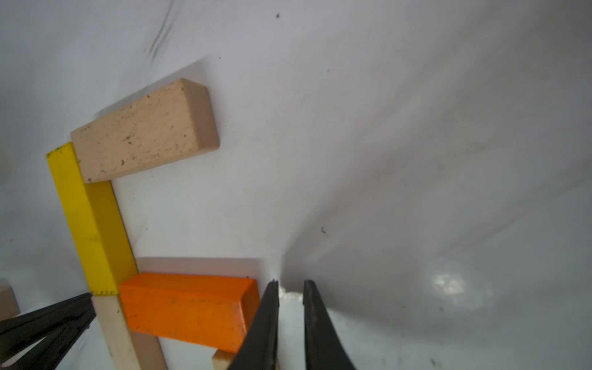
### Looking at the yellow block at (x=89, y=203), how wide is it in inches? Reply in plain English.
1.2 inches

